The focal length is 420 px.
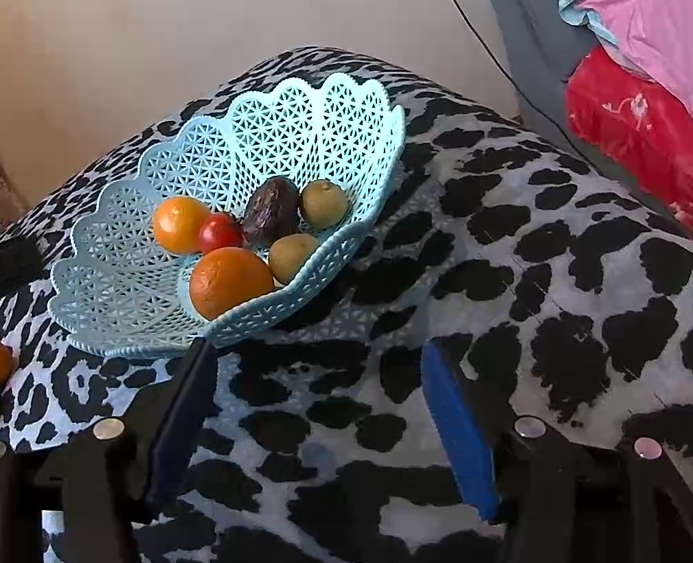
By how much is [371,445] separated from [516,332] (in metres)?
0.067

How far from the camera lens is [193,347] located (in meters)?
0.105

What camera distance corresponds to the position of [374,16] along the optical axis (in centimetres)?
106.5

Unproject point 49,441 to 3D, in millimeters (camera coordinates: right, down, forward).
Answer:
(-172, 100, 192)

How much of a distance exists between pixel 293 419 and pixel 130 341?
87 mm

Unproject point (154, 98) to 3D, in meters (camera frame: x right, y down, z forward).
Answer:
(-0.562, -0.531, 1.063)

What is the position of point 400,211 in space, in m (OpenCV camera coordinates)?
(0.029, -0.037, 0.224)

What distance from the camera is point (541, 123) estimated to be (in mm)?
1238

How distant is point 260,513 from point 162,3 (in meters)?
1.239

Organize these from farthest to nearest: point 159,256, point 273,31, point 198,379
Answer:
point 273,31 > point 159,256 > point 198,379

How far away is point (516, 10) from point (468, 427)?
134.3 cm

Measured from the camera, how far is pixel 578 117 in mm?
994

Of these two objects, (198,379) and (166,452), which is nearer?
(166,452)

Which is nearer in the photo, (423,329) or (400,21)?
(423,329)

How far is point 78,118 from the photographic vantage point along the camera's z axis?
1.026 meters

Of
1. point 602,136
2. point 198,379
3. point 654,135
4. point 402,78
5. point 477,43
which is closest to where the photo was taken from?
point 198,379

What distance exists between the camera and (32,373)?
0.801 feet

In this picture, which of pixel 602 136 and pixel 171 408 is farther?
pixel 602 136

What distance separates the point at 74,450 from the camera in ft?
0.214

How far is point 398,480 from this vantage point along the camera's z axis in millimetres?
130

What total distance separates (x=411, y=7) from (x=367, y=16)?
145 mm

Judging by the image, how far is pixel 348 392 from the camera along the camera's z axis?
0.161m

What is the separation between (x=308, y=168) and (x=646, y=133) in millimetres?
938
